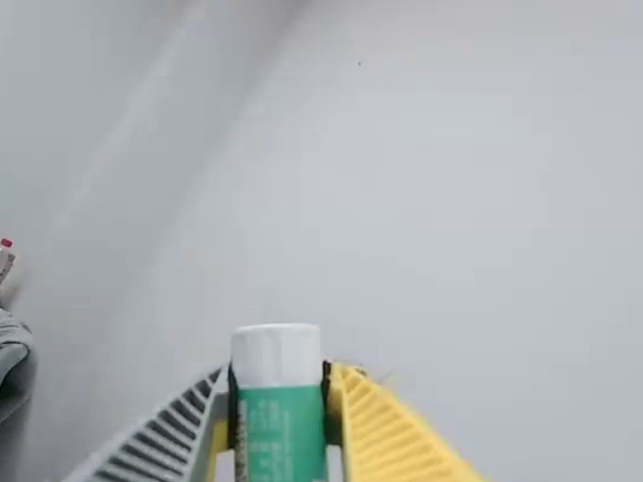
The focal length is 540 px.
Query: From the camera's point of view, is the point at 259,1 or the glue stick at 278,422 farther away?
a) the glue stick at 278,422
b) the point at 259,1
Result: b
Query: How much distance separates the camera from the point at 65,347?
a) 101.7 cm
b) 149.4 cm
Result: b
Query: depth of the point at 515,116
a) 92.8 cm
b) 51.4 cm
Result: a
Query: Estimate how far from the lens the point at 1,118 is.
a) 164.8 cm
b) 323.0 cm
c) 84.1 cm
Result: a
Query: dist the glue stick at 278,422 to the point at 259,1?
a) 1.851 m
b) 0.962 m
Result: a
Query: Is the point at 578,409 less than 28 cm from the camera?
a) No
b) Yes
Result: a
